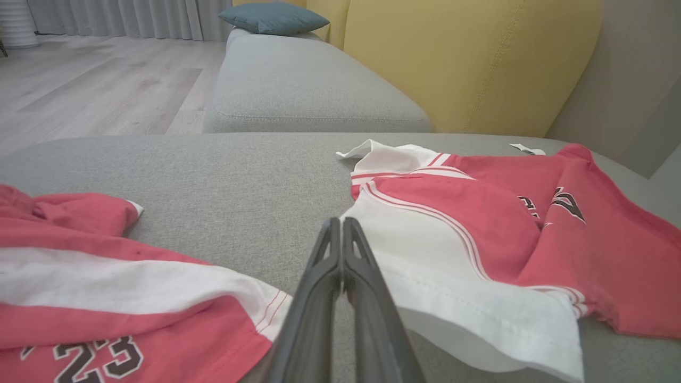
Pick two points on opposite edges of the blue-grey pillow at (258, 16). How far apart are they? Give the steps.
Real span: about 65.5 cm
Endpoints: (219, 14), (329, 22)
Span in the image = sqrt((329 - 219)^2 + (22 - 14)^2) = 110 px
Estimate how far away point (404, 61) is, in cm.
85.5
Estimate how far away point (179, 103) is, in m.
1.37
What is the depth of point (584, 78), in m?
0.63
